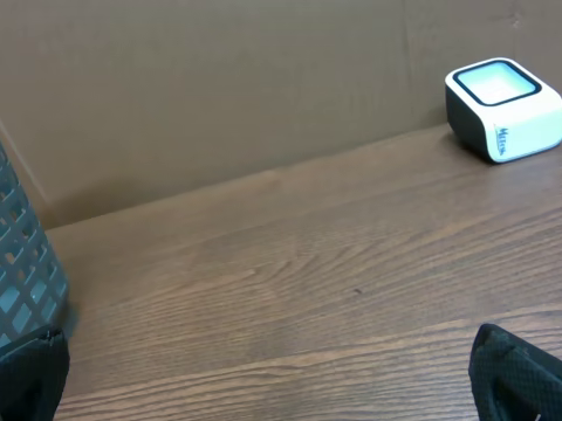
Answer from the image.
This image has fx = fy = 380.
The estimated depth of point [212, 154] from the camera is 638 mm.
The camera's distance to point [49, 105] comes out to 600 mm.
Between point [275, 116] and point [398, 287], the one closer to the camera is point [398, 287].
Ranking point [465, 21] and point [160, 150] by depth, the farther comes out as point [160, 150].
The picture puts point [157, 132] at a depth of 620 mm.
